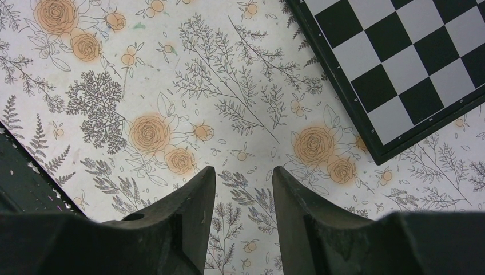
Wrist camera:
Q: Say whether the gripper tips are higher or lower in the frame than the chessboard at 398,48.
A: The gripper tips are lower in the frame.
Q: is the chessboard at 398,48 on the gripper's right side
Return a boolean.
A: true
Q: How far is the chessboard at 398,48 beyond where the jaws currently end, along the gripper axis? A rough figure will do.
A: 14 centimeters more.
